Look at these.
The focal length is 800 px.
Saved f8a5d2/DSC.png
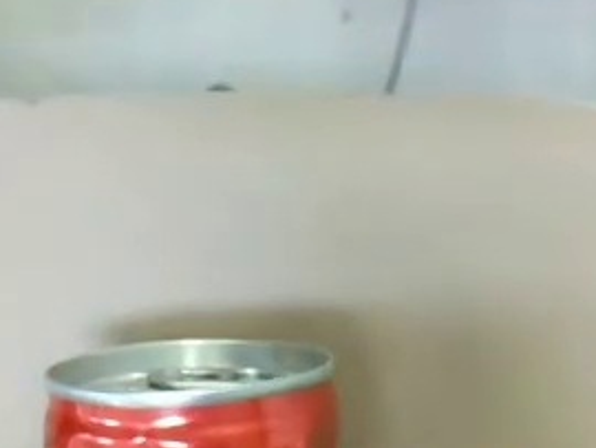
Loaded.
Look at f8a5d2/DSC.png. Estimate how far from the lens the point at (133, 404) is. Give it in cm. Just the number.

11.9

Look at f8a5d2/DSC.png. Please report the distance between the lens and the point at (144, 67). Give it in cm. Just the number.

110.9

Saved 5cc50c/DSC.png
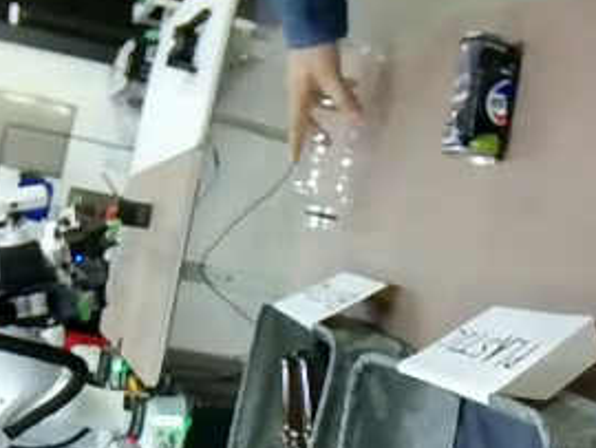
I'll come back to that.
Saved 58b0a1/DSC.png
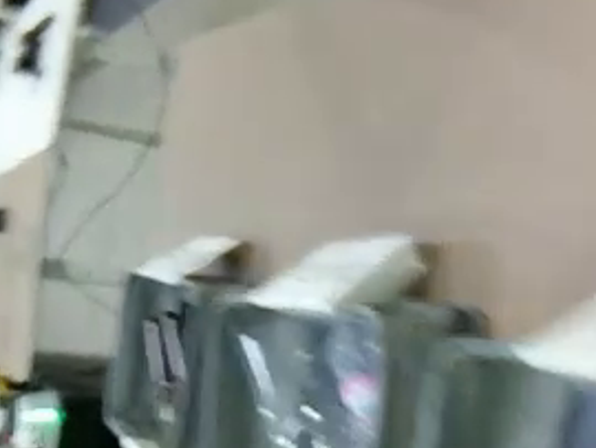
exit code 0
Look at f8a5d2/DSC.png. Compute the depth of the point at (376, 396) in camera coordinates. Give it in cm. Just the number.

15.7

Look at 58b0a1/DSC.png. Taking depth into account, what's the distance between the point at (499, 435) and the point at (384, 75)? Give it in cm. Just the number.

37.7

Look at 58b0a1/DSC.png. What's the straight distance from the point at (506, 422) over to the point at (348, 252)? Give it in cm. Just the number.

22.7

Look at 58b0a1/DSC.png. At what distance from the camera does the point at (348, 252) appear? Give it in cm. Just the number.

69.3

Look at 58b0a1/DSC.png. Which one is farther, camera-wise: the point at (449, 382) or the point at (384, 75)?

point at (384, 75)

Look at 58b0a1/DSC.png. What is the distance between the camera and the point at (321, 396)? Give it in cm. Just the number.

75.3

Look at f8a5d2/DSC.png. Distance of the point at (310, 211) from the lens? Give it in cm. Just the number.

15.7

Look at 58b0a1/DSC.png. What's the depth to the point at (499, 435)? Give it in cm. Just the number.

52.0

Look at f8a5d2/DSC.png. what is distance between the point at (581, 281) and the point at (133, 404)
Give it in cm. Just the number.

9.4

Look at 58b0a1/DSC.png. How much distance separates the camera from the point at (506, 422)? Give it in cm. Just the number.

52.0

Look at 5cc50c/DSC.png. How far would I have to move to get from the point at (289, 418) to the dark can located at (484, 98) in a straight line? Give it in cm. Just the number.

41.4

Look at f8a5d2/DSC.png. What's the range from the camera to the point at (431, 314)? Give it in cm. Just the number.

15.8

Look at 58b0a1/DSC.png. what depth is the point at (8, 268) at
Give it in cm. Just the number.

197.2

